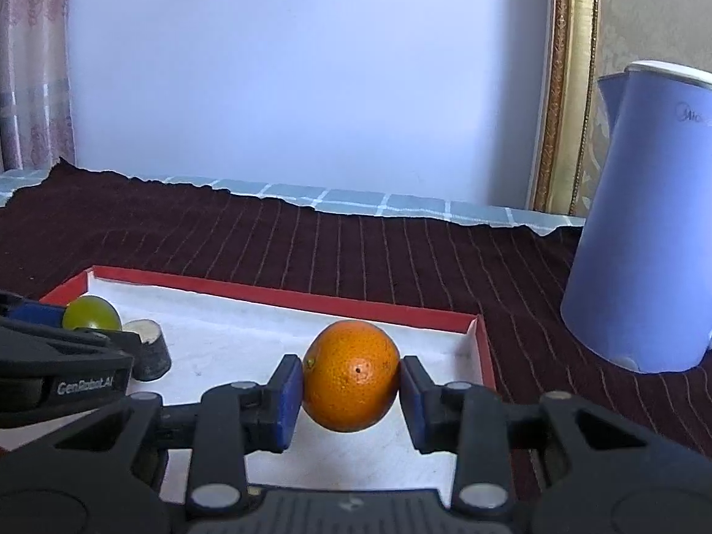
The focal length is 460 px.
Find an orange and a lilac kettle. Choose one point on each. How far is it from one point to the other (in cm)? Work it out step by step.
Orange: pixel (351, 375), depth ~ 13.2 cm
Lilac kettle: pixel (679, 227), depth ~ 26.2 cm
Gap in the image plane ~ 23.8 cm
Depth gap = 26.2 - 13.2 = 13.0 cm
Total distance = sqrt(gap in the image plane**2 + depth gap**2) = sqrt(23.8**2 + 13.0**2) = 27.1 cm
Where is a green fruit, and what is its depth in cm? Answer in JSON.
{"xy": [91, 314], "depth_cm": 19.6}
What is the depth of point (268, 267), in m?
0.431
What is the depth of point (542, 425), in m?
0.081
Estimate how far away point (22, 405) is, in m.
0.096
